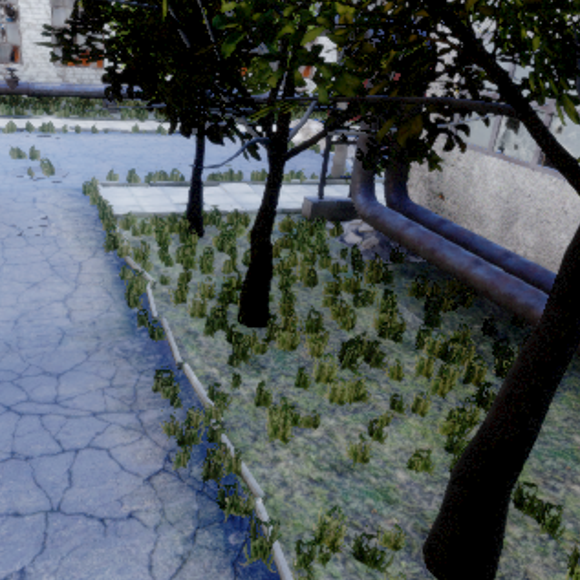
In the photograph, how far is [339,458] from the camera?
305 inches

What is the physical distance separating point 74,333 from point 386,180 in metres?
9.00

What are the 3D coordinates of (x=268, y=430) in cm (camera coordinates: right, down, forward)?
(-33, 185, 769)

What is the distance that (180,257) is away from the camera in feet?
41.9

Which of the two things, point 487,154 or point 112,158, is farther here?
point 112,158

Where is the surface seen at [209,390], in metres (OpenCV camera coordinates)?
(-1.18, 1.43, 8.23)

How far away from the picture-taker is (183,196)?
1763cm

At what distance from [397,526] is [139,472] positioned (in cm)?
303

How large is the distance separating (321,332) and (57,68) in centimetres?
2860

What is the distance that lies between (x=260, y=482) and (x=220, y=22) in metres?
5.13

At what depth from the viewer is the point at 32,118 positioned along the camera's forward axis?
26.7 metres

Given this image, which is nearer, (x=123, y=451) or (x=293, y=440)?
(x=123, y=451)

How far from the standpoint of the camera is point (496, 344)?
423 inches

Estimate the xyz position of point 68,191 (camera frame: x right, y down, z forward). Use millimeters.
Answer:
(-6697, -2967, 16947)

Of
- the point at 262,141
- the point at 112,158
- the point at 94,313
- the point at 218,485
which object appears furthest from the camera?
the point at 112,158

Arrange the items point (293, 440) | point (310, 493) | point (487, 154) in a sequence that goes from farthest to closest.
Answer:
point (487, 154) > point (293, 440) > point (310, 493)

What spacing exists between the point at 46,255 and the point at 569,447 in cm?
1048

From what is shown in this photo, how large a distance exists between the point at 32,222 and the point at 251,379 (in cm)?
833

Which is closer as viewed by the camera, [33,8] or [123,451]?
[123,451]

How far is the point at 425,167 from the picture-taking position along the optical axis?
15.8m

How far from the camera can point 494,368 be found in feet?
34.4

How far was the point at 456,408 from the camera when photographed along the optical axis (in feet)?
27.8

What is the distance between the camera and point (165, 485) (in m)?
6.82
